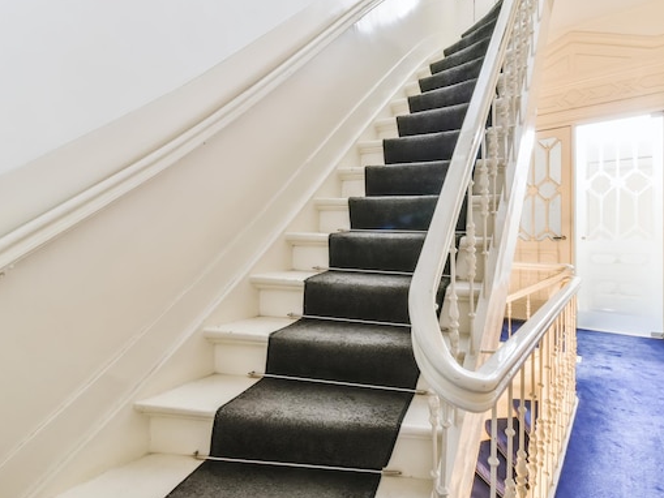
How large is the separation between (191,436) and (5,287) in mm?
679

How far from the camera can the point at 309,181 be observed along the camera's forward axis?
7.40ft

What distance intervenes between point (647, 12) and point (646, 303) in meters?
2.99

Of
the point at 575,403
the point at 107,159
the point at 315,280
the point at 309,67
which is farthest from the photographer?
the point at 575,403

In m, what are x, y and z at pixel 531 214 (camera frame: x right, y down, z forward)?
(2.39, -0.41, 4.86)

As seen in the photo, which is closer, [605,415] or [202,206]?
[202,206]

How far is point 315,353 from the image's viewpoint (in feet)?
4.87

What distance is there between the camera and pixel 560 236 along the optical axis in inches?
182

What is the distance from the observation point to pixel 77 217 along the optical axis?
1081 mm

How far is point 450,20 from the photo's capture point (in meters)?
4.28

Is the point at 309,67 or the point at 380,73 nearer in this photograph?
the point at 309,67

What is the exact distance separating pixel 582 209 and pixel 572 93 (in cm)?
131

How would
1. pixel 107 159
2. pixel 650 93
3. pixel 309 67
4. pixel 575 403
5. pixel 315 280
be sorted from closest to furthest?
pixel 107 159, pixel 315 280, pixel 309 67, pixel 575 403, pixel 650 93

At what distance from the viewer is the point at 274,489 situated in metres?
1.13

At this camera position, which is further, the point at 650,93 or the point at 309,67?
the point at 650,93

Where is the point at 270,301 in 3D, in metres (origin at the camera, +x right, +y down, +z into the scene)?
(-0.27, 0.24, 1.84)

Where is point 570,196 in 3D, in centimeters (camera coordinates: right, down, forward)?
(269, -59, 456)

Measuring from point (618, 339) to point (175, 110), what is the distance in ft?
15.4

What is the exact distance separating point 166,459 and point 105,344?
0.41 metres

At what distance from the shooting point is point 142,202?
4.40ft

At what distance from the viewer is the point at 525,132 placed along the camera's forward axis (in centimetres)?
191

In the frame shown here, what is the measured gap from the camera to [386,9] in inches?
119

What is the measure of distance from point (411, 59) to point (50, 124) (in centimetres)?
294
